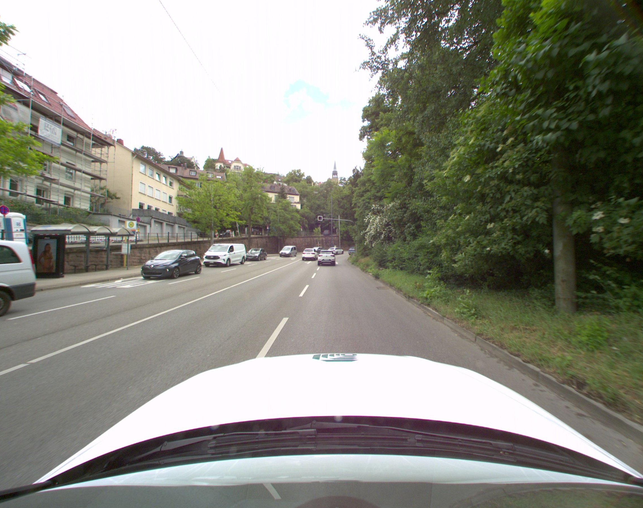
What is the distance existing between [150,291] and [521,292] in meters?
12.0

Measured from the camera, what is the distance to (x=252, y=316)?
667 centimetres

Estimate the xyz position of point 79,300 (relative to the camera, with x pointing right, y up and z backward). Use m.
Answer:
(-7.80, -1.47, -9.11)

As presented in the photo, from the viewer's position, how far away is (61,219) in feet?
83.7

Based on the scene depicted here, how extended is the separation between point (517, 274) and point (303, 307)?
582cm

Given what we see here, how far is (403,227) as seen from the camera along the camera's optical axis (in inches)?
584

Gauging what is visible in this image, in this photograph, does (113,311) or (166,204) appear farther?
(166,204)

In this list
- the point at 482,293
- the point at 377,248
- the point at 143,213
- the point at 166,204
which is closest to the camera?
the point at 482,293

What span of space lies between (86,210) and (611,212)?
40886 millimetres

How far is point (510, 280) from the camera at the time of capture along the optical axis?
7.47m

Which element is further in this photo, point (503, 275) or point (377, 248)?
point (377, 248)

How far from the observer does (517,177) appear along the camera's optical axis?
445 cm

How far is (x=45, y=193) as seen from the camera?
27.1 metres

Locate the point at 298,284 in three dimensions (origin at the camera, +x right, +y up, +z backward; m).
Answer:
(-1.07, -1.41, -12.93)

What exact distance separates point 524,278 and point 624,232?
3.05m

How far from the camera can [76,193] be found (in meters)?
30.0

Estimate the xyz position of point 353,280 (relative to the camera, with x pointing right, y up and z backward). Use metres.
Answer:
(1.72, -1.36, -14.30)

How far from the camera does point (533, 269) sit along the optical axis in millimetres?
6208

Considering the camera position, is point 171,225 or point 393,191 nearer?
point 393,191

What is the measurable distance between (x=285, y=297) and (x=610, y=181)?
8035 millimetres

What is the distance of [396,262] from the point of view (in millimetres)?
14383

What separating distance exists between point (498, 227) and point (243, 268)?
19.7m

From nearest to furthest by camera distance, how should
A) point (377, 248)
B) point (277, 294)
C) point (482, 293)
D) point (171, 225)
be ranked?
point (482, 293), point (277, 294), point (377, 248), point (171, 225)
